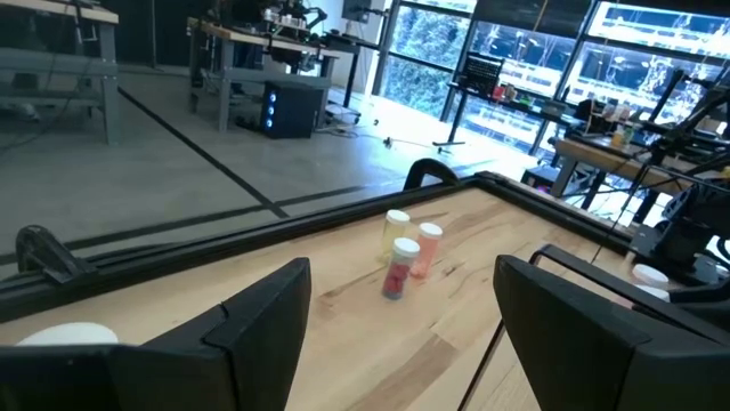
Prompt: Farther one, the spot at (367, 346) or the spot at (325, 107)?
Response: spot at (325, 107)

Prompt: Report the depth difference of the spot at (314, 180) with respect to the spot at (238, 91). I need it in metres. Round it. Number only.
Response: -1.1

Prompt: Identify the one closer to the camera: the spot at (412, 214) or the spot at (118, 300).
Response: spot at (118, 300)

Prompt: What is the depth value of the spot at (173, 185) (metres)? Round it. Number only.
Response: 2.1

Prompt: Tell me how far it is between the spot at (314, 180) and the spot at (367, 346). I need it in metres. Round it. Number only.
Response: 2.3

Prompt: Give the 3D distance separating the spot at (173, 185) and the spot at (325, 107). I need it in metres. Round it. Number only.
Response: 1.9

